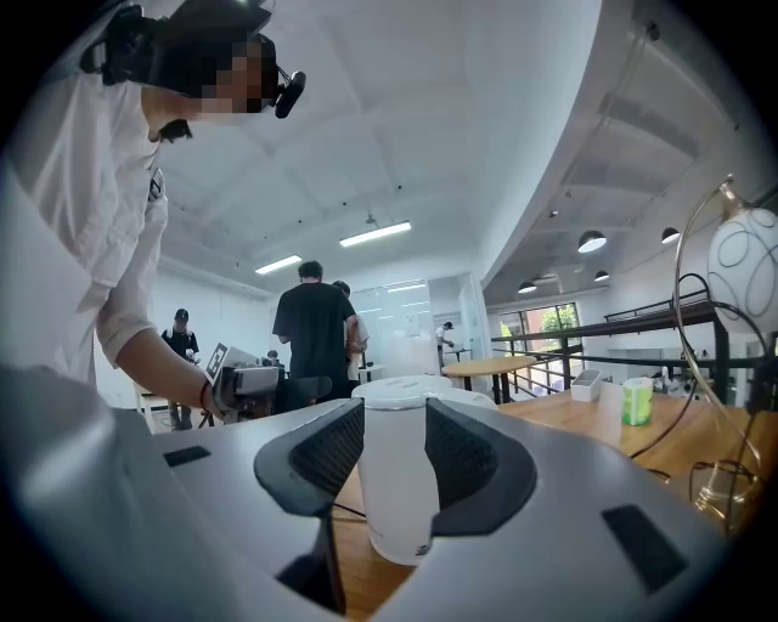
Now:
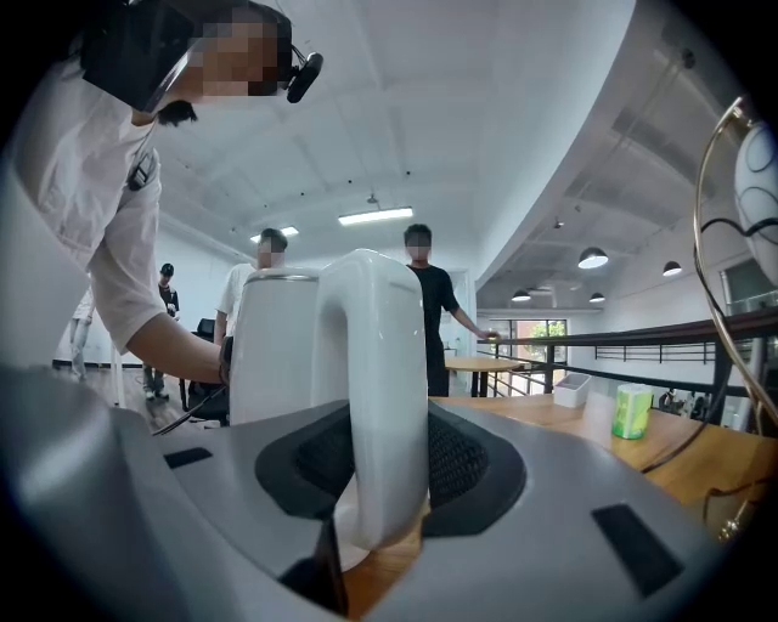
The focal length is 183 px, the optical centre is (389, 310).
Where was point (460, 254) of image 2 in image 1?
[462, 258]
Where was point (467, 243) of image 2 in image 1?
[467, 246]
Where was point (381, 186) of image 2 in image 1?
[375, 205]
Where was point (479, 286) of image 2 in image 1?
[485, 285]
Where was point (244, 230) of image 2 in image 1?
[249, 263]
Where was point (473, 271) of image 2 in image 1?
[477, 272]
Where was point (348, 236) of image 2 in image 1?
[351, 256]
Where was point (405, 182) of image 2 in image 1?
[398, 197]
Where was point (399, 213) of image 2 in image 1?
[397, 228]
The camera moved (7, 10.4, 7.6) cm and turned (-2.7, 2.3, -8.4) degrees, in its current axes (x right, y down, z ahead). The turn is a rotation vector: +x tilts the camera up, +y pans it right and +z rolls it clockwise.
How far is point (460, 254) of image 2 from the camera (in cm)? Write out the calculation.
In image 1: (462, 258)
Lens distortion: small
Corrected for the turn = (462, 258) rotated by (2.7, -2.3, 8.4) degrees = (462, 260)
Shift in y = 260 − 254 = 6 px, too small to triangulate
Depth by eye ≈ 359.4 cm
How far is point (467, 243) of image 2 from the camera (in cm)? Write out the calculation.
In image 1: (467, 246)
Lens distortion: small
Corrected for the turn = (467, 246) rotated by (2.7, -2.3, 8.4) degrees = (469, 249)
Shift in y = 249 − 243 = 6 px, too small to triangulate
Depth by eye ≈ 357.5 cm
